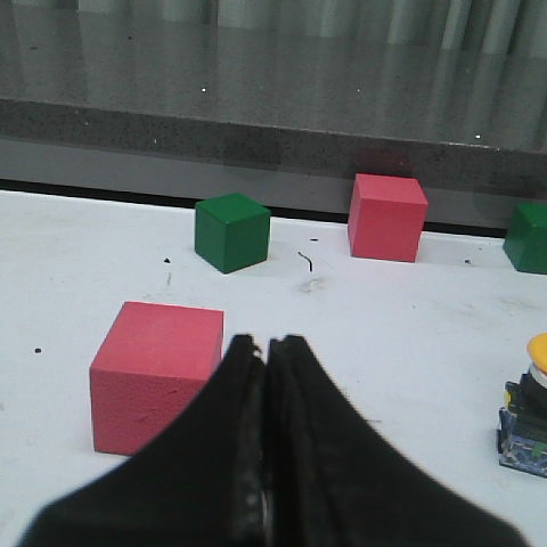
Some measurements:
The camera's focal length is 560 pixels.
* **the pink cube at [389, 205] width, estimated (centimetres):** 6.6
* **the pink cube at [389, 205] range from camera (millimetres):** 493
